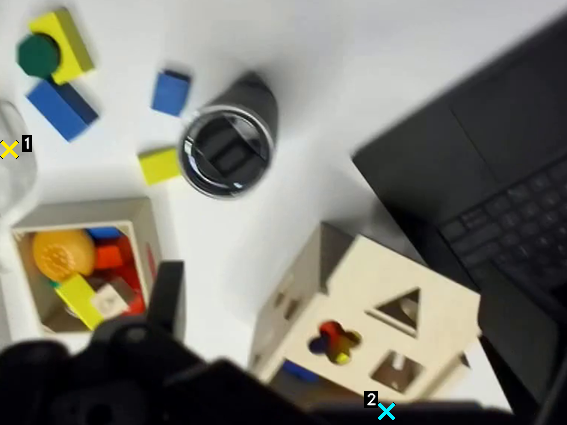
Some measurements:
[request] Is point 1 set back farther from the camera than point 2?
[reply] Yes.
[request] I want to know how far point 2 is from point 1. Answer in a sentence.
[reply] Point 1 lies at a distance from point 2 of about 21.2 in.
